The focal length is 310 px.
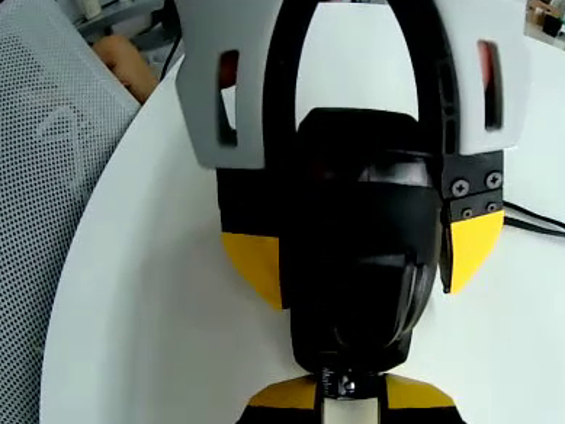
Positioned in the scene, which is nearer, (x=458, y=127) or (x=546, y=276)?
(x=458, y=127)

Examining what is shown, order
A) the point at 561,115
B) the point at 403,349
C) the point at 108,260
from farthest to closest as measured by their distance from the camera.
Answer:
the point at 561,115
the point at 108,260
the point at 403,349

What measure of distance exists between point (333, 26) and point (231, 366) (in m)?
0.371

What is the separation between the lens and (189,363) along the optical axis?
0.130 m

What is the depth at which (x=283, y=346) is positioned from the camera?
13.0cm

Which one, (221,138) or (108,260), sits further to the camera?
(108,260)

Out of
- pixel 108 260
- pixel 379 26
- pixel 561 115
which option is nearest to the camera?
pixel 108 260

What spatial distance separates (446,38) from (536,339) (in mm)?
148

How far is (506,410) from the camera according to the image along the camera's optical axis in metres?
0.091

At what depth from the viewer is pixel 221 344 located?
0.134 metres

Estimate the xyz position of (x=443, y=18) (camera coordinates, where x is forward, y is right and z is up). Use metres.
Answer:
(0.058, 0.037, 0.050)

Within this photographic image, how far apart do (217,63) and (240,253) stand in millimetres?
63

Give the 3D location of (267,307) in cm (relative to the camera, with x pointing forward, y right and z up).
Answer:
(14.2, -0.8, -4.5)

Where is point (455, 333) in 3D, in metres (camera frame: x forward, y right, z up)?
(0.119, 0.079, -0.057)

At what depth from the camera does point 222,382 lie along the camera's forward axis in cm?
12.3

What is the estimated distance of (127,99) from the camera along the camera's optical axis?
267 mm

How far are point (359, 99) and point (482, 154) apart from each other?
167mm

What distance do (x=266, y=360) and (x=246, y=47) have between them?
0.121 meters

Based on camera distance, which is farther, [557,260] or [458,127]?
[557,260]

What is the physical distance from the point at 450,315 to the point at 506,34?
0.123m

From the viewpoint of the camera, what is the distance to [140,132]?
240 mm

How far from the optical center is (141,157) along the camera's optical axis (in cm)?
22.0

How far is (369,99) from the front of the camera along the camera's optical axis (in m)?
0.228
